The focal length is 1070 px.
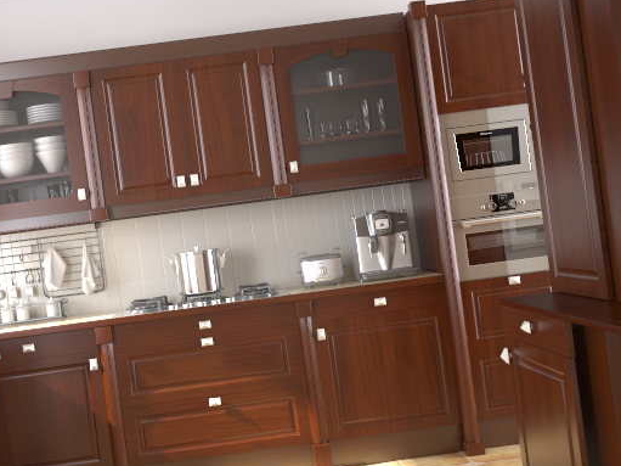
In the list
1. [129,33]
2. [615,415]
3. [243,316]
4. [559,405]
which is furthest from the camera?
[129,33]

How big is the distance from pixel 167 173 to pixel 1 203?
77 cm

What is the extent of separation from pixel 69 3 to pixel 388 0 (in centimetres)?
160

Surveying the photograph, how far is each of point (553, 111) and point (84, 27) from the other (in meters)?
2.85

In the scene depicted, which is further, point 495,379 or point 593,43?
point 495,379

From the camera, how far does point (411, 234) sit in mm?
5473

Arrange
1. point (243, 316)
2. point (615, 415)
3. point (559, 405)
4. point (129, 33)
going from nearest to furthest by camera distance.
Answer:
point (615, 415), point (559, 405), point (243, 316), point (129, 33)

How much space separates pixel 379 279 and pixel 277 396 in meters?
0.72

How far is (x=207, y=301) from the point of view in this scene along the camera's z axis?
498 cm

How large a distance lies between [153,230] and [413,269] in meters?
1.32

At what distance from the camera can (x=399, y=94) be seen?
16.4 ft

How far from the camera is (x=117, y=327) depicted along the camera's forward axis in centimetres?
477

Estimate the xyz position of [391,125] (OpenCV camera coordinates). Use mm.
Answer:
(374, -495, 5005)

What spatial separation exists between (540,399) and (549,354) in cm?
22

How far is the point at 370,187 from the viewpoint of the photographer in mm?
5456

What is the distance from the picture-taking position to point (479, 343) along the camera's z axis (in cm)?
492

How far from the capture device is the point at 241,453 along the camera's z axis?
191 inches

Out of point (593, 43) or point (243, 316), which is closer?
point (593, 43)

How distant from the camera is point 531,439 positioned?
338 centimetres

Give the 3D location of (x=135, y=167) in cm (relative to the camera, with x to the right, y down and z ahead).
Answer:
(-81, -30, 490)

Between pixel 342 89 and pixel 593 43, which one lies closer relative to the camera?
pixel 593 43

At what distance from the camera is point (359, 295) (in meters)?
4.87

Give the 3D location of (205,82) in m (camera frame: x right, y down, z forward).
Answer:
(-0.48, -0.69, 4.92)
